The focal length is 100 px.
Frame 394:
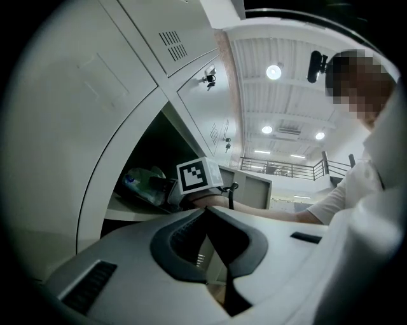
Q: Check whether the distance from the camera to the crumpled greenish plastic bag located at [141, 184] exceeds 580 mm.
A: No
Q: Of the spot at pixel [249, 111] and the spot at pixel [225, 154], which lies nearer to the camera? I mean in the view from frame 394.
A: spot at pixel [225, 154]
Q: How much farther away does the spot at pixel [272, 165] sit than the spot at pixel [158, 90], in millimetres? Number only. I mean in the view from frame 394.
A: 4465
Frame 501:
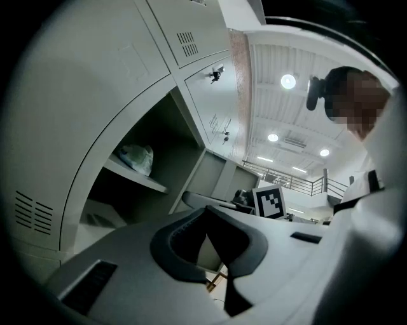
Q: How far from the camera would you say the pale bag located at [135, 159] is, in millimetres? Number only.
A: 286
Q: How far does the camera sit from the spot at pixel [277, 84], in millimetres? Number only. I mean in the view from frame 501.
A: 2263
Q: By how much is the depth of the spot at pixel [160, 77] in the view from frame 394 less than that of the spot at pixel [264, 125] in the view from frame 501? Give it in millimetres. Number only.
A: 3913
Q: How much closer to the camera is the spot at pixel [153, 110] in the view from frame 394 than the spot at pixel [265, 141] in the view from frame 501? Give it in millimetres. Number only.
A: 4625
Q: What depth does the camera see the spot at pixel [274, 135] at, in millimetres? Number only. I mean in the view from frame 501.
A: 3873
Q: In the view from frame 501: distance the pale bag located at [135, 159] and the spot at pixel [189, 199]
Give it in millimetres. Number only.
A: 244
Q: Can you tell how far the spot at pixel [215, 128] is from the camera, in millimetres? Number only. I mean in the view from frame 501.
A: 412
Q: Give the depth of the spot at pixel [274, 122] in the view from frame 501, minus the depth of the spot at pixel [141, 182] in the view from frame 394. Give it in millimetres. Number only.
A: 3362
